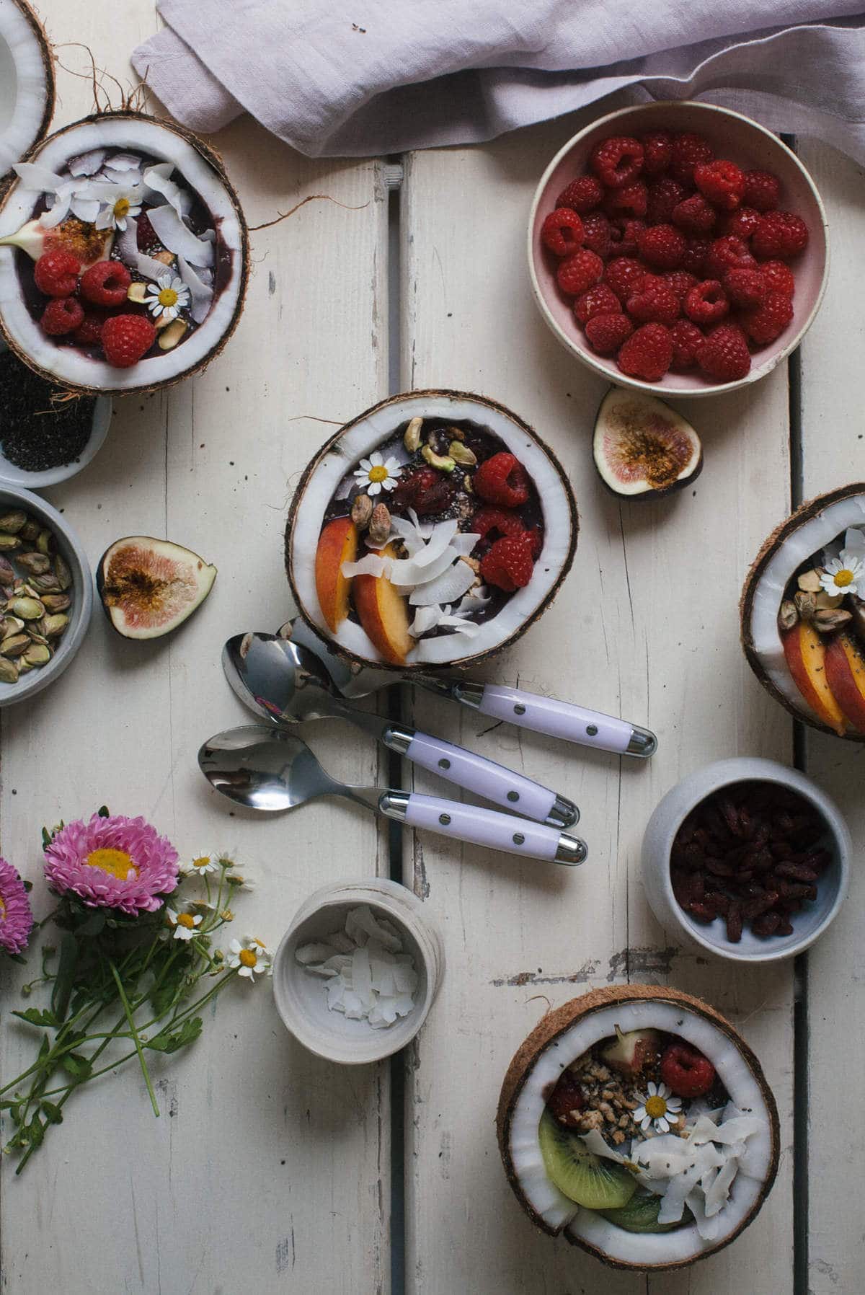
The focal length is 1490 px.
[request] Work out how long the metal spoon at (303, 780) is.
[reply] 17 cm
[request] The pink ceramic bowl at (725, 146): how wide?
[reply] 12 cm
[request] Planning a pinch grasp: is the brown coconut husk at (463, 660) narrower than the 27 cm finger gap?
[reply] yes
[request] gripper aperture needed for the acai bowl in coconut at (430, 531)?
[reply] 12 cm
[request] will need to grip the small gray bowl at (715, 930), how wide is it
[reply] 8 cm
